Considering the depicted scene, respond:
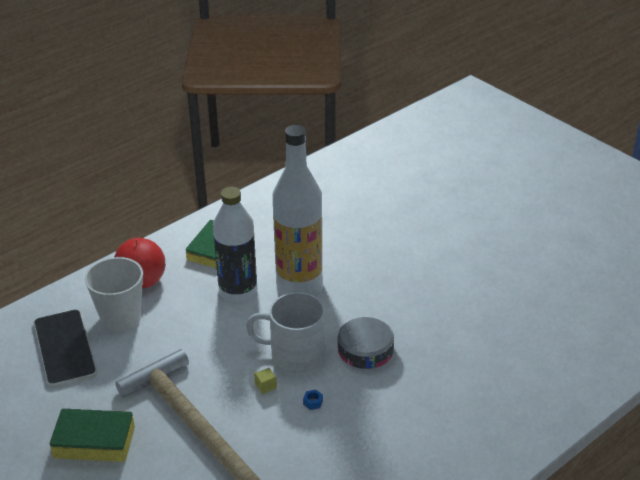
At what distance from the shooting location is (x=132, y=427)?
5.013 feet

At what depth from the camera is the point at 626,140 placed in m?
3.569

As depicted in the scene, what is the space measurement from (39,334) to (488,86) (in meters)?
1.082

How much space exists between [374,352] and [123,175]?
1.994m

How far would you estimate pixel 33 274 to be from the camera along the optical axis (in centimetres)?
306.6

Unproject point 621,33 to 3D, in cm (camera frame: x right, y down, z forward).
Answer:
(114.6, -78.5, 413.9)

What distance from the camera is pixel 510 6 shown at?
14.177 feet

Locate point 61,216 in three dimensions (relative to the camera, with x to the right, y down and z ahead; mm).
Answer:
(-777, -71, 3275)

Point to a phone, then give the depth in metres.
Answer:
(64,348), 1.659 metres

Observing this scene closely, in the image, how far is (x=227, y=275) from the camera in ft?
5.640

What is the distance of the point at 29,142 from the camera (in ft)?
11.780

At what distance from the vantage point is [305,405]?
157.1 centimetres

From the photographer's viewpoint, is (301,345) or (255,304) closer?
(301,345)

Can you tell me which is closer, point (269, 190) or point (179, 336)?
point (179, 336)

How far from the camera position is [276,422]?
155.0 centimetres

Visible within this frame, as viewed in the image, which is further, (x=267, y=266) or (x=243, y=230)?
(x=267, y=266)

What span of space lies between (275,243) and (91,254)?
1.543 metres

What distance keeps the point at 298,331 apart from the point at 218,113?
2.242 metres
